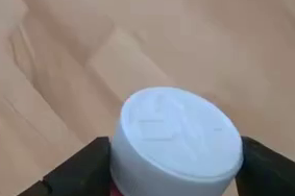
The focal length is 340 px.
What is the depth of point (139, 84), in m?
0.270
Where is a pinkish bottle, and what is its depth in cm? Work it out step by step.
Pixel: (173, 164)
Opposite edges: (112, 179), (224, 192)
Size in pixels = √((224 − 112)² + (192 − 179)²) = 113 px
True size ≈ 3.1 cm
Distance = focal length × true size ÷ size in pixels = 340 × 3.1 ÷ 113 = 9.3 cm
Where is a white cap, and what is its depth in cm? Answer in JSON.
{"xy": [178, 142], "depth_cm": 9.3}
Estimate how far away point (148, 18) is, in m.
0.269
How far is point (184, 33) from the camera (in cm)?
25.9
